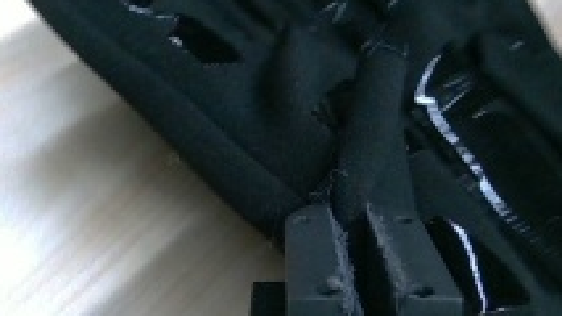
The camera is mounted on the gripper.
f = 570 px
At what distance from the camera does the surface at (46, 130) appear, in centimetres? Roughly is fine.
15
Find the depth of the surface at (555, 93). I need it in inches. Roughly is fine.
8
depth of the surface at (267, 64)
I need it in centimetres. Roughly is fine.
16
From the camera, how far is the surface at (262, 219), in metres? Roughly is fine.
0.12
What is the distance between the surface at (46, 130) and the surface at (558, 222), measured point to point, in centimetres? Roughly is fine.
15
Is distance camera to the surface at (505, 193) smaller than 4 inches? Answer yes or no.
no
